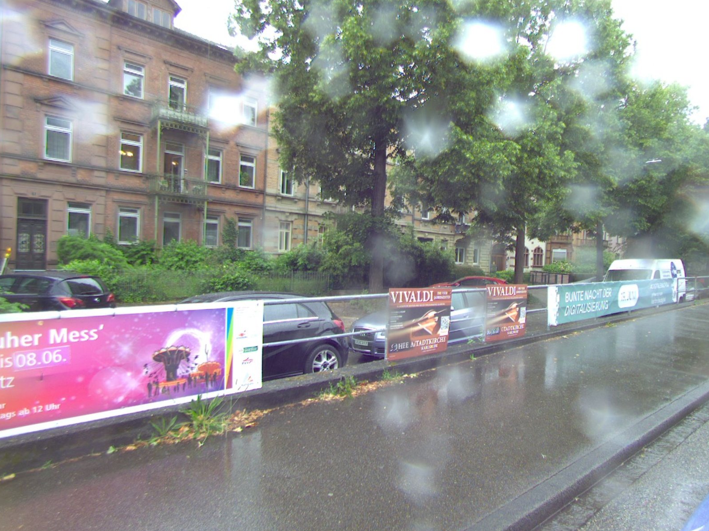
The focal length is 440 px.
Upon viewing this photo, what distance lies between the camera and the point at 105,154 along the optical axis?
2225 cm

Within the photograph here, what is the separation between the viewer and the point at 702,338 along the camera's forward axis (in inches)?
301

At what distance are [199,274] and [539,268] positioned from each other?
139 ft

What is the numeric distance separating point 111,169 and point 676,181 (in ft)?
112

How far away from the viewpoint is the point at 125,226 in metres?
23.8

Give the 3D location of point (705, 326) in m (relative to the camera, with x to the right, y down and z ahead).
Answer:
(7.32, 1.24, 8.87)

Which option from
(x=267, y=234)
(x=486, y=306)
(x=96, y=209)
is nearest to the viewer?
(x=486, y=306)

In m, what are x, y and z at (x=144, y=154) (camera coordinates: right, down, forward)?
(-10.81, -5.54, 23.47)

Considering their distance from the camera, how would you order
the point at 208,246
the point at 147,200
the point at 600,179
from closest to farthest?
the point at 600,179, the point at 147,200, the point at 208,246

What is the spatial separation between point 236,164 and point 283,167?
414 inches

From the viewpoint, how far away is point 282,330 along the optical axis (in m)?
6.45

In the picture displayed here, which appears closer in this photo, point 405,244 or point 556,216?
point 405,244

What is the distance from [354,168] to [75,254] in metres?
10.6

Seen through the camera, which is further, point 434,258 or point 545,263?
point 545,263

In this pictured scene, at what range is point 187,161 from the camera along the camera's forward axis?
24.8 m

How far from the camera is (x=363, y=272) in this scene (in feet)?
76.8

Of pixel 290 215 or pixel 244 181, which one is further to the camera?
pixel 290 215

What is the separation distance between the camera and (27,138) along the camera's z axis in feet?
66.8

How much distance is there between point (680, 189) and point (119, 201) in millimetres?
33205

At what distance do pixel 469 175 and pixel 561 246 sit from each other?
45129 millimetres

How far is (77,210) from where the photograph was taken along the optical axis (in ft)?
71.5

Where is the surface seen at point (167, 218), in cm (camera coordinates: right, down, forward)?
(-1005, -242, 2443)

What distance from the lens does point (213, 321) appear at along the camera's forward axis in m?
3.95
